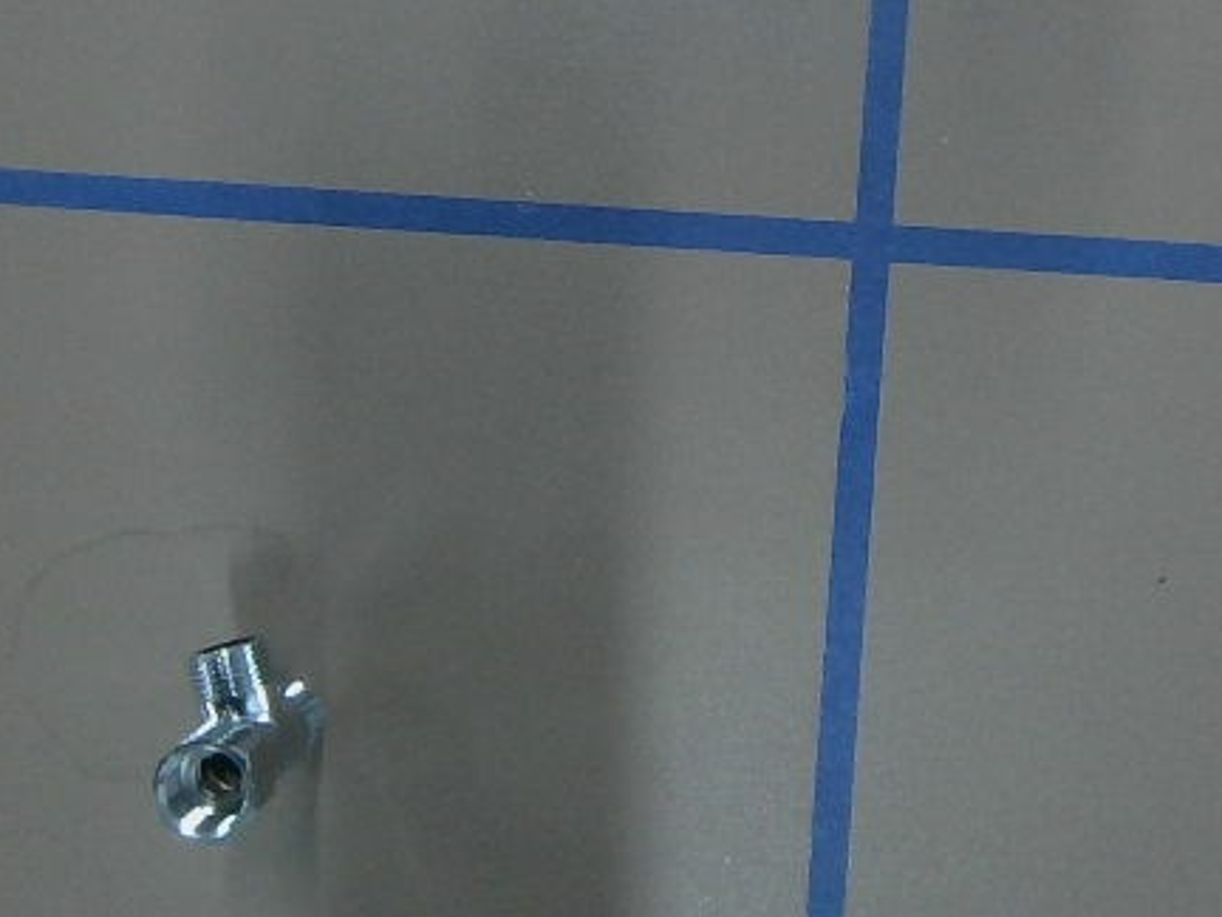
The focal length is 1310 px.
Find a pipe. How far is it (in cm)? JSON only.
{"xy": [233, 748], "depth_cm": 30.7}
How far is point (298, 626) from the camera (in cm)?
36.1
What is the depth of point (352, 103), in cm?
35.9
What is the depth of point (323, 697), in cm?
36.1
